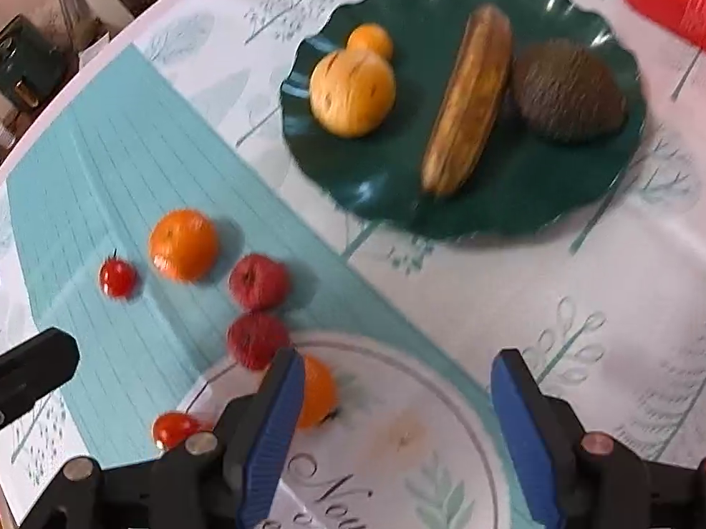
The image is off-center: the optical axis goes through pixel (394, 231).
**What are the camera-frame x, y, z coordinates of the browned banana, in cm? The axes are x right, y down, z forward.**
(4.1, -8.1, 22.5)

